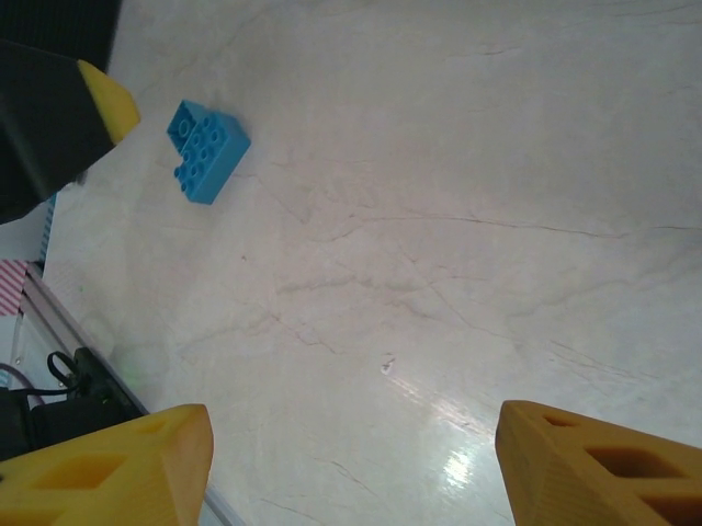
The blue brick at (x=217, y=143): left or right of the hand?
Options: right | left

left

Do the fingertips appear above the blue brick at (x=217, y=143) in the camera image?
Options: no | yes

no

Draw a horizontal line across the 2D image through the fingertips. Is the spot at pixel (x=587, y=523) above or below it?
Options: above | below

below

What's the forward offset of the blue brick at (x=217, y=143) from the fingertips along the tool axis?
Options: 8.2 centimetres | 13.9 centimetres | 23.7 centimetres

23.7 centimetres

